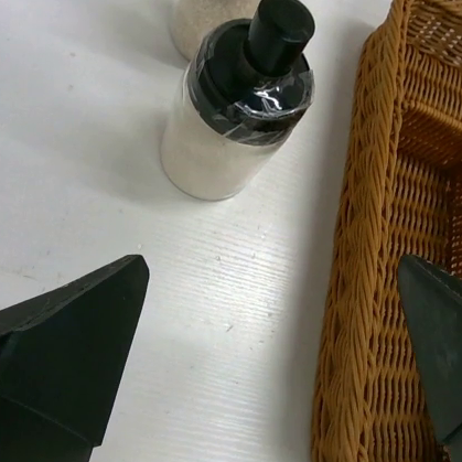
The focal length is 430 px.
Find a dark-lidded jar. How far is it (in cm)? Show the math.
Pixel: (246, 89)
Edge pixels: (192, 62), (291, 130)
Size in the image = √((291 − 192)² + (130 − 62)²) = 120 px
Actual size ≈ 5.5 cm
Distance = focal length × actual size / size in the image = 430 × 5.5 / 120 = 19.7 cm
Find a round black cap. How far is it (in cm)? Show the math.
Pixel: (281, 30)
Edge pixels: (256, 67), (298, 0)
Size in the image = √((298 − 256)² + (67 − 0)²) = 79 px
Actual size ≈ 3.2 cm
Distance = focal length × actual size / size in the image = 430 × 3.2 / 79 = 17.4 cm
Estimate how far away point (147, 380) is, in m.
0.24
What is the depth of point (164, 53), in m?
0.30
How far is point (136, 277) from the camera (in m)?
0.14
